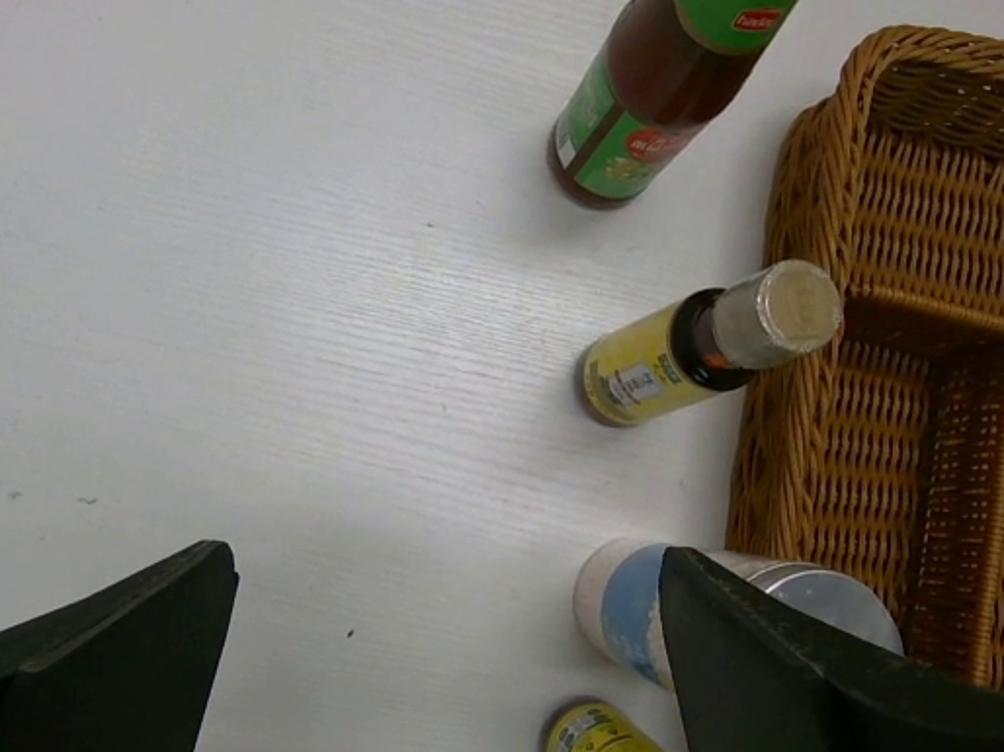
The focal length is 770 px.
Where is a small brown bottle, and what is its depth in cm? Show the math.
Position in the image: (700, 350)
Edges: (687, 297), (730, 388)
Size in the image = √((730 - 687)² + (388 - 297)²) = 101 px
Real size ≈ 3.5 cm
Distance from the camera = focal length × real size / size in the image = 770 × 3.5 / 101 = 26.7 cm
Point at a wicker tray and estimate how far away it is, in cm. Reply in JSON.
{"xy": [924, 458], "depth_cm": 38.8}
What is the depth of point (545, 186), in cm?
36.8
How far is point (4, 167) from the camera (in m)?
0.329
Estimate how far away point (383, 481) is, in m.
0.351
